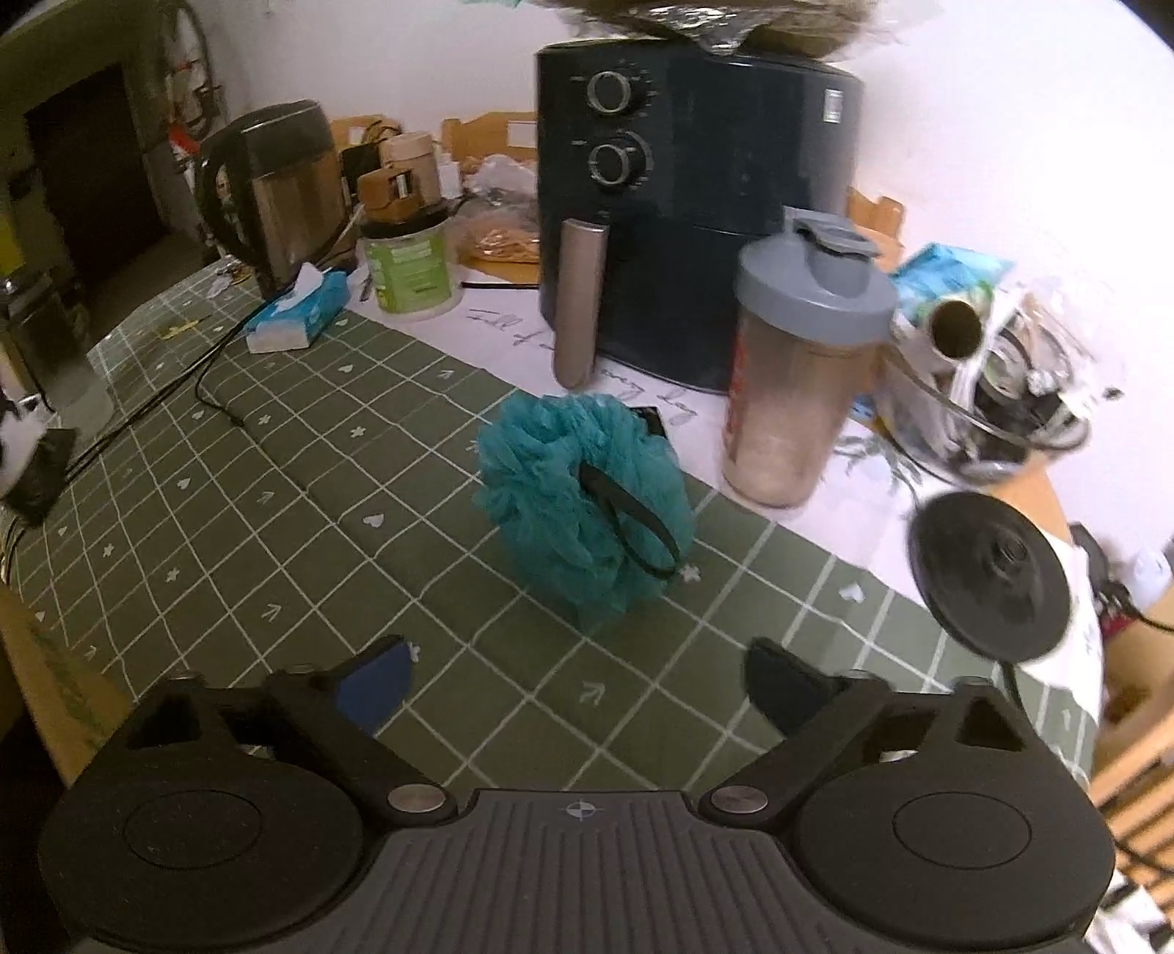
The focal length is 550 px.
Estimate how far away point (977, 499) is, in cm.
33.3
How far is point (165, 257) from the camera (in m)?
2.59
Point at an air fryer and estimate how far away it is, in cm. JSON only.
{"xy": [690, 197], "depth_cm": 31.1}
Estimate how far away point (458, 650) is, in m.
0.29
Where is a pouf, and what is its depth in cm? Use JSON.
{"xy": [587, 507], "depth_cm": 24.3}
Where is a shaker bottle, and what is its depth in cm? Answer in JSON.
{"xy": [803, 367], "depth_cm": 25.4}
